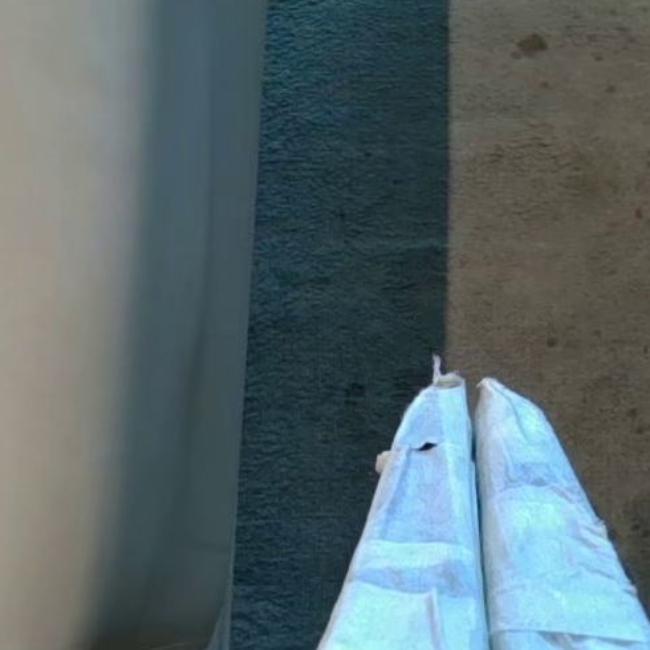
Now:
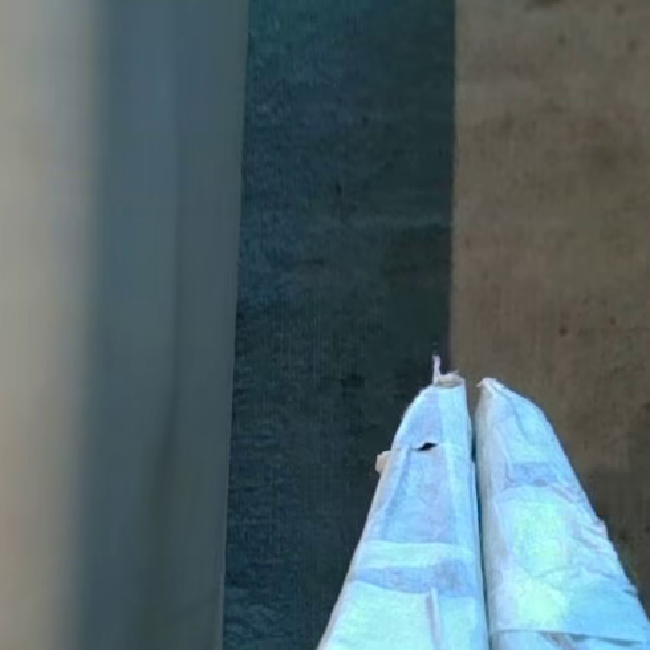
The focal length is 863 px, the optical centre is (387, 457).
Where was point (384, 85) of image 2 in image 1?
[384, 123]
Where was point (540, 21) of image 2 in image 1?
[525, 68]
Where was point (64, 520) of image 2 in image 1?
[114, 387]
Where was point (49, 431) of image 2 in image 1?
[105, 310]
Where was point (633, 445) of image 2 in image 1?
[620, 448]
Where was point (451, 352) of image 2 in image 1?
[447, 361]
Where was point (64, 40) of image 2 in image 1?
out of view
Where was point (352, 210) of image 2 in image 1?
[355, 234]
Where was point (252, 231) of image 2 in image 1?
[262, 253]
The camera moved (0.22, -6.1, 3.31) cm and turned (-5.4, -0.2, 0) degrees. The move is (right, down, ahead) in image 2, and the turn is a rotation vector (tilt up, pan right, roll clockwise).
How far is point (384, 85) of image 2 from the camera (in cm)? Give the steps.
Same point in image 1: (384, 123)
Lens distortion: small
Corrected for the turn = (384, 123) rotated by (5.4, 0.2, 0) degrees = (387, 26)
Parallax in y = 26 − 85 = -59 px
Pixels from centre = 26 − 457 = -431 px
Depth = (focal length × move down − pixels from centre × move ahead) ÷ parallax = (863 × (-6.1) − (-431) × 3.31) ÷ (-59) = (-5264.3 − (-1426.61)) ÷ (-59) = -3837.69 ÷ (-59) = 65.0 cm
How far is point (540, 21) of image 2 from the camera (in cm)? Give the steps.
Same point in image 1: (525, 68)
Lens distortion: small
Corrected for the turn = (525, 68) rotated by (5.4, 0.2, 0) degrees = (535, -35)
Parallax in y = -35 − 21 = -56 px
Pixels from centre = -35 − 457 = -492 px
Depth = (focal length × move down − pixels from centre × move ahead) ÷ parallax = (863 × (-6.1) − (-492) × 3.31) ÷ (-56) = (-5264.3 − (-1628.52)) ÷ (-56) = -3635.78 ÷ (-56) = 64.9 cm
